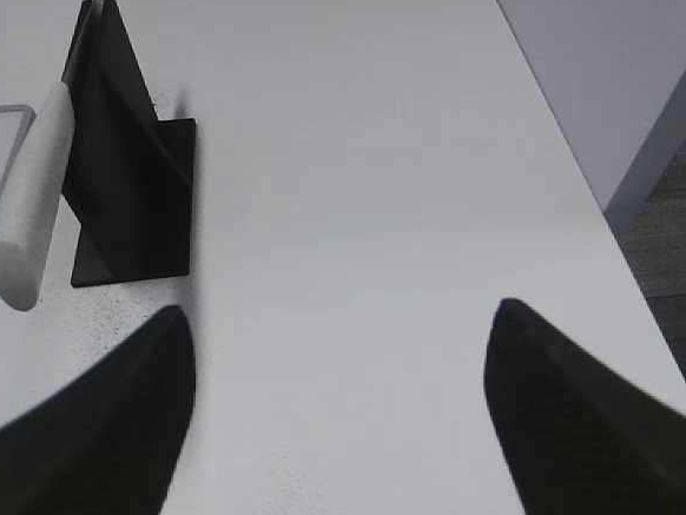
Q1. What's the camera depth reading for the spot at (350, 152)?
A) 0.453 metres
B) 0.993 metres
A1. A) 0.453 metres

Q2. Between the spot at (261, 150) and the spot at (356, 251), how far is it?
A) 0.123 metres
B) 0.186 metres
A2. A) 0.123 metres

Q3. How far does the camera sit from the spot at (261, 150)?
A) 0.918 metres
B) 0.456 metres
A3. B) 0.456 metres

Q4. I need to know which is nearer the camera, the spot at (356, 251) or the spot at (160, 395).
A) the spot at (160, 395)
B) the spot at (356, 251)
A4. A) the spot at (160, 395)

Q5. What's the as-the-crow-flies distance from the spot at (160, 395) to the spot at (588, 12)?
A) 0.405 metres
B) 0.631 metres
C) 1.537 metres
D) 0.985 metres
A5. A) 0.405 metres

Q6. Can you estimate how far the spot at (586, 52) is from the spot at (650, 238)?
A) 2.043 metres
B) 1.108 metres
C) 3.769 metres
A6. B) 1.108 metres

